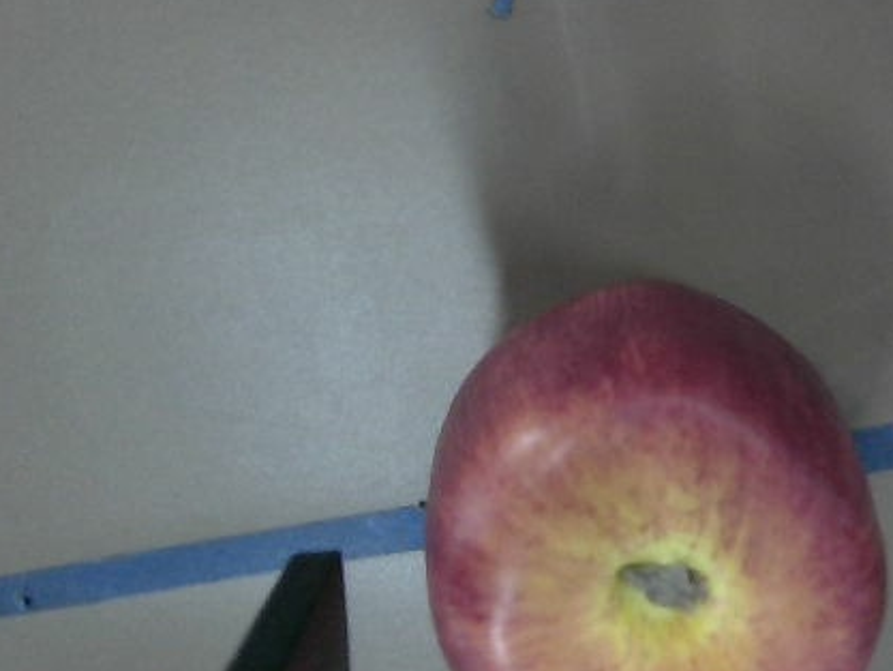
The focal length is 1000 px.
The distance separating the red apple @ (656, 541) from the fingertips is 2.4 centimetres.
